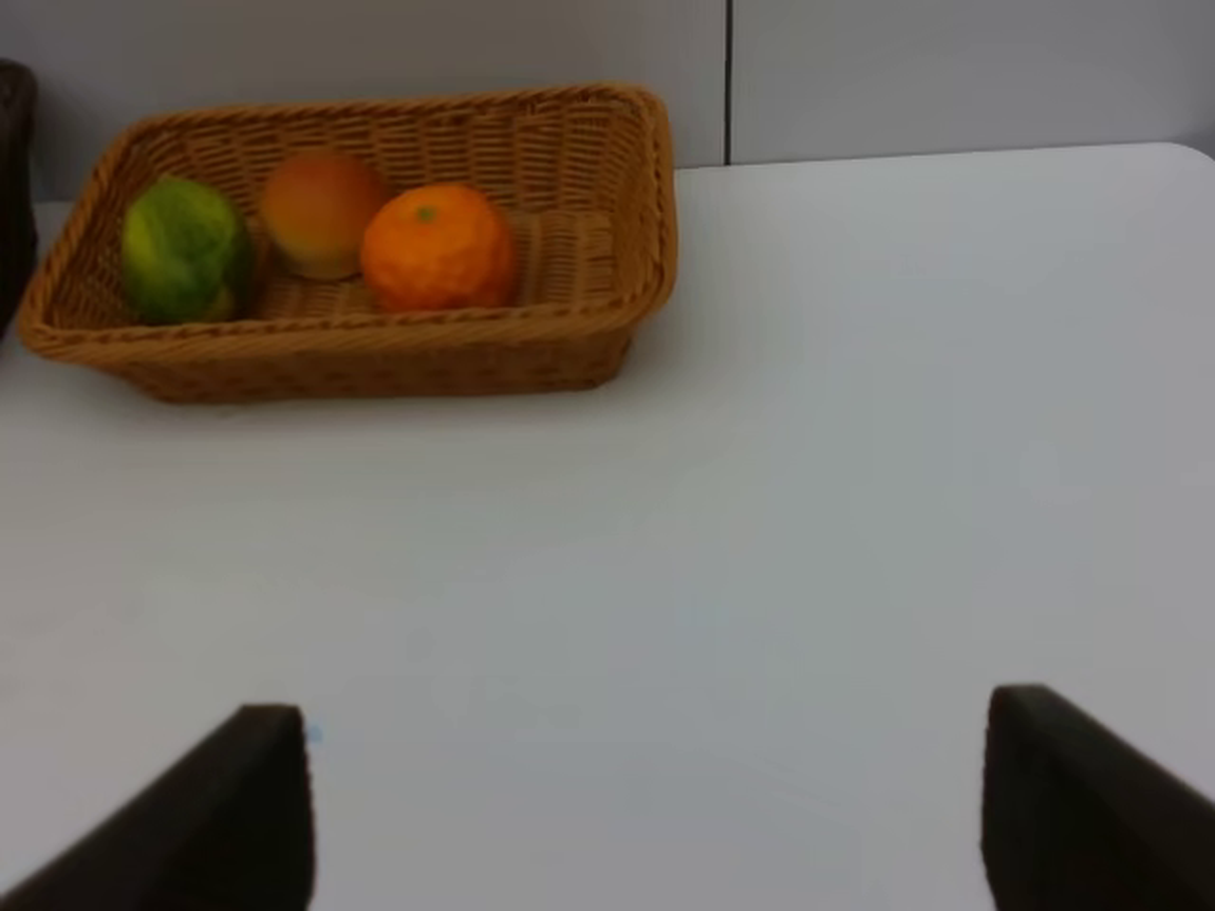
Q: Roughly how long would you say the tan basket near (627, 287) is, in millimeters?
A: 298 mm.
